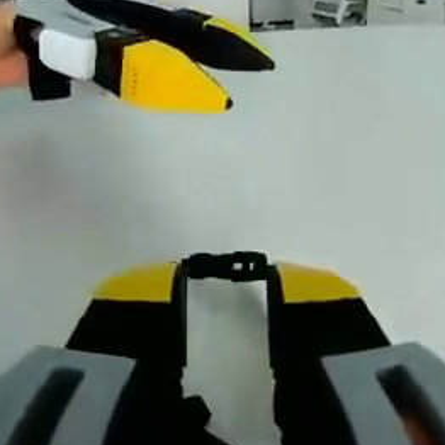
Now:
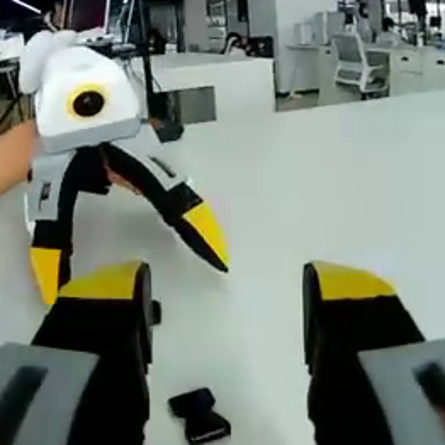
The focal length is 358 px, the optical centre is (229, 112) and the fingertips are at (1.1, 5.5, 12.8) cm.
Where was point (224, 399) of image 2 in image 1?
[219, 411]
